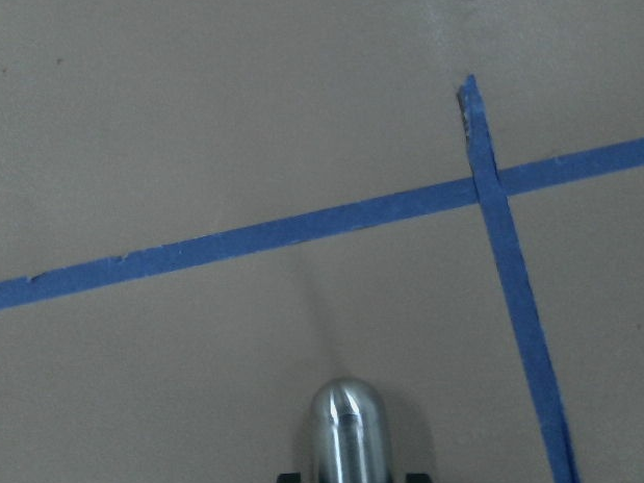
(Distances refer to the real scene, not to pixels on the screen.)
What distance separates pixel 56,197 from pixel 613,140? 20.2cm
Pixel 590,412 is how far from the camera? 16.5cm
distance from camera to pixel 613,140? 17.5cm
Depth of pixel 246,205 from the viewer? 17.4cm
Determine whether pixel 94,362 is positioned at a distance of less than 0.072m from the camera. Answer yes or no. no
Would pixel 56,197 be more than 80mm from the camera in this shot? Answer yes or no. yes
